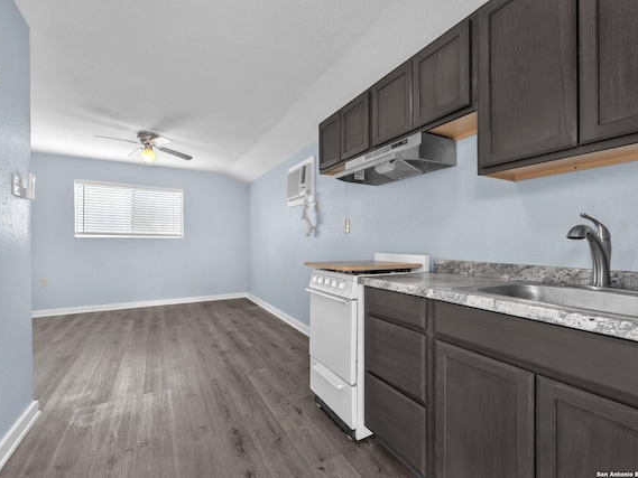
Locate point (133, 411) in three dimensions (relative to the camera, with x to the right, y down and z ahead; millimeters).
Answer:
(-1247, 1171, 2195)

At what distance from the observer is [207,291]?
619 cm

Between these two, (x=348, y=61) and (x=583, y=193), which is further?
(x=348, y=61)

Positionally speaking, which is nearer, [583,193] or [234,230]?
[583,193]

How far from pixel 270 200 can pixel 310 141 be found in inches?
66.3

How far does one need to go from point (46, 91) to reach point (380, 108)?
315 cm

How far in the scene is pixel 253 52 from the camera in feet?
7.83

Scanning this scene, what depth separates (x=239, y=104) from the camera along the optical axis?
130 inches

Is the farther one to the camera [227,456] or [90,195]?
[90,195]

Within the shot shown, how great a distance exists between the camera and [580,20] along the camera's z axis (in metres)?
1.04

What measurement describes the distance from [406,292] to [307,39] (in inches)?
74.3

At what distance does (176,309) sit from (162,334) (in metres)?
1.46

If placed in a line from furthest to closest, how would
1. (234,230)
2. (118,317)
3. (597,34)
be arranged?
(234,230), (118,317), (597,34)

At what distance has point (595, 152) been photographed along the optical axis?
1.07 m

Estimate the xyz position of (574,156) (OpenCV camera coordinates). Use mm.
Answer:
(943, -306, 1110)

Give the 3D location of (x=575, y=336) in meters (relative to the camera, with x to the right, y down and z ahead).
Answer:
(0.71, 0.27, 0.84)

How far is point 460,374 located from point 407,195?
142 cm

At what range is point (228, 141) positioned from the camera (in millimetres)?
4421

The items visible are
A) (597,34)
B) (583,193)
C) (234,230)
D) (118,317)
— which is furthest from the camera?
(234,230)

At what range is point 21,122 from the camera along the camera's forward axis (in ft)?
6.76

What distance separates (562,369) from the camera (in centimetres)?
87

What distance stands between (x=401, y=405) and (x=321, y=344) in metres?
0.75

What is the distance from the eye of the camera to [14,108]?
6.38ft
